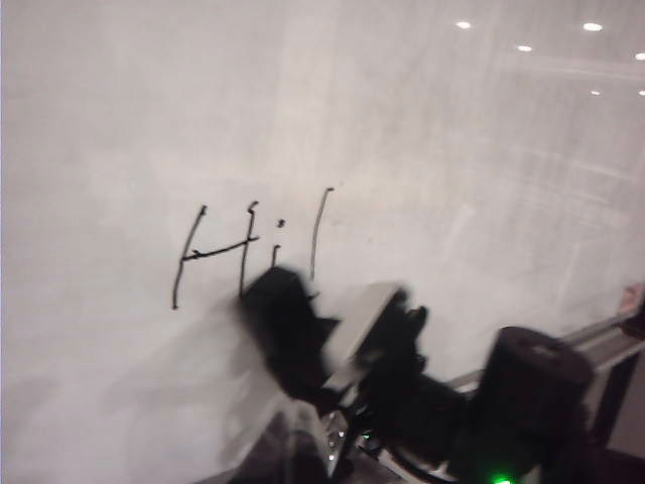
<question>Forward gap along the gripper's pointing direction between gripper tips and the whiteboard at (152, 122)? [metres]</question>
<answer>0.224</answer>
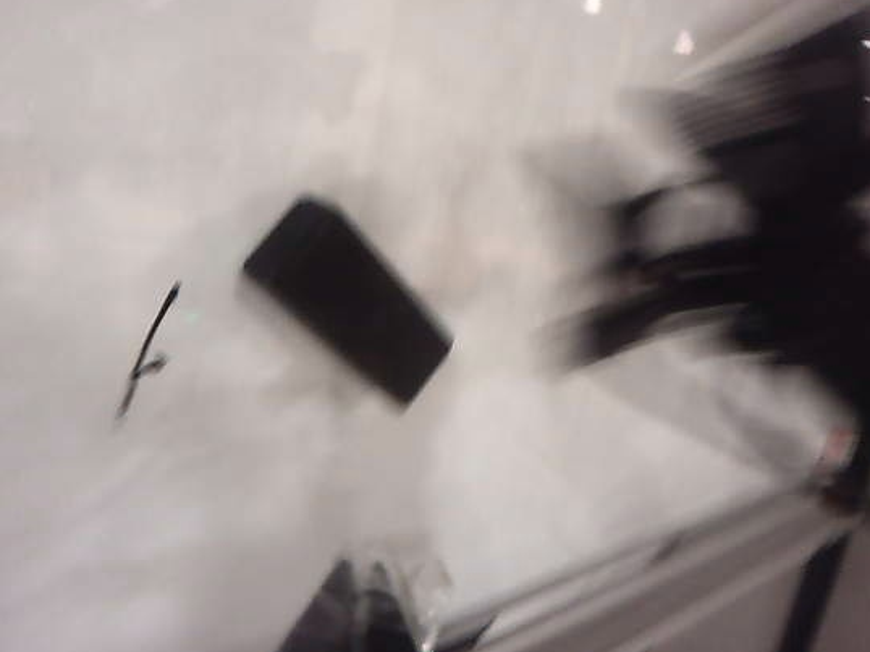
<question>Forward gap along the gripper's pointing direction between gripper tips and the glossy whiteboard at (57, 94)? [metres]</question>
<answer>0.213</answer>
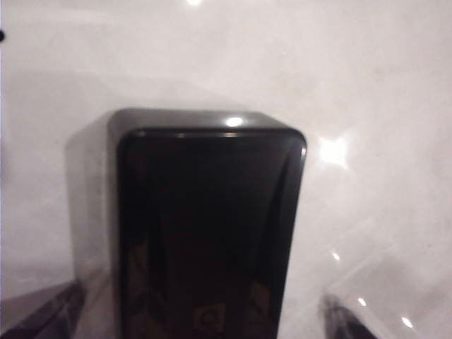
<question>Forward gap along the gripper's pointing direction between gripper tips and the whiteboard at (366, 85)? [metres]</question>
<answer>0.056</answer>
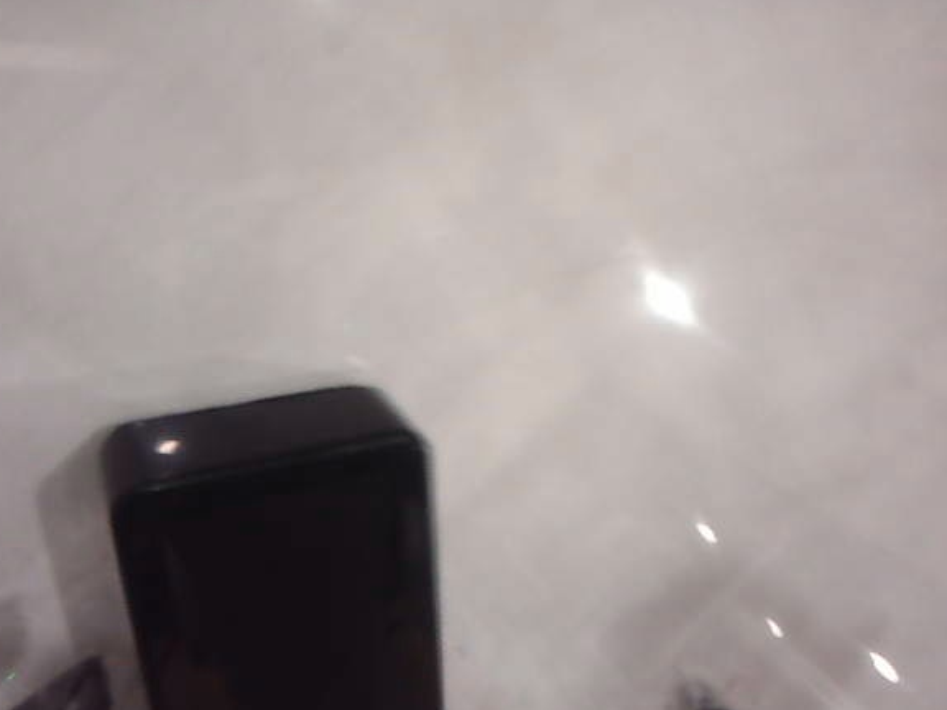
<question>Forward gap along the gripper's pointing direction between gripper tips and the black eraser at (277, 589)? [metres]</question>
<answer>0.028</answer>
